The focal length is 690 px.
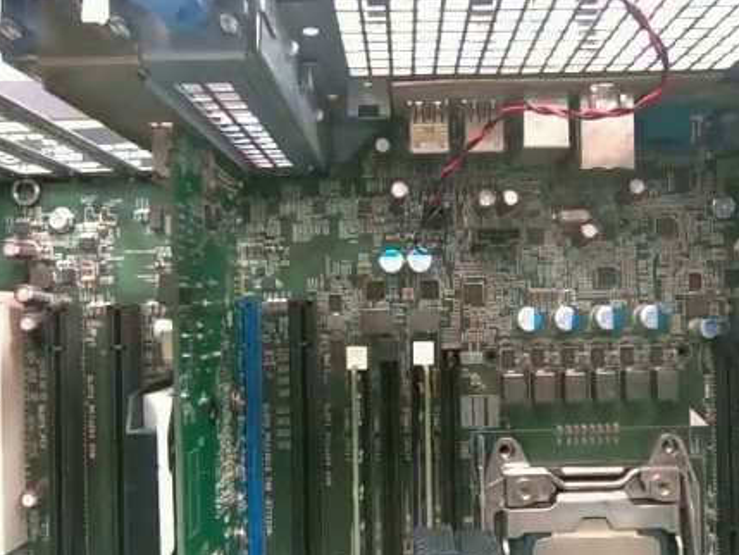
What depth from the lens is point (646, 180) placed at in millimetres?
232

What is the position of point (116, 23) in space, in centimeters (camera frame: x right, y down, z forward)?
(-4.7, -4.7, 13.0)

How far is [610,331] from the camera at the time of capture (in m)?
0.229

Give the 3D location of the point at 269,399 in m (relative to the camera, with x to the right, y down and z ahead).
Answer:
(-0.034, 0.042, 0.236)

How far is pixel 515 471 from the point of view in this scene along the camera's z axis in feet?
0.740

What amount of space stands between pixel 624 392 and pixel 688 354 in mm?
28

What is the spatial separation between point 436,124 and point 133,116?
3.81 inches

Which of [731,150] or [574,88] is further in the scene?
[731,150]

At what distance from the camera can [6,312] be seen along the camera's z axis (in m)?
0.229

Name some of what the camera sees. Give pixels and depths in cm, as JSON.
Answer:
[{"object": "ram", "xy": [422, 445], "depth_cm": 22.9}]

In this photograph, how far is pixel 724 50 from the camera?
0.182 m

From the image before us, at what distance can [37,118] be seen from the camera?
6.86 inches

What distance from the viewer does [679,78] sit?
0.199 meters

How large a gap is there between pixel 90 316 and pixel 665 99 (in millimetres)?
205

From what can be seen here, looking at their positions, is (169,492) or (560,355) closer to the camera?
(169,492)

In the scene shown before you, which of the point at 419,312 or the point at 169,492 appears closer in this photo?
the point at 169,492

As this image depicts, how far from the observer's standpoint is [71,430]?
9.08 inches

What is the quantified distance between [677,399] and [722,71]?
0.353ft
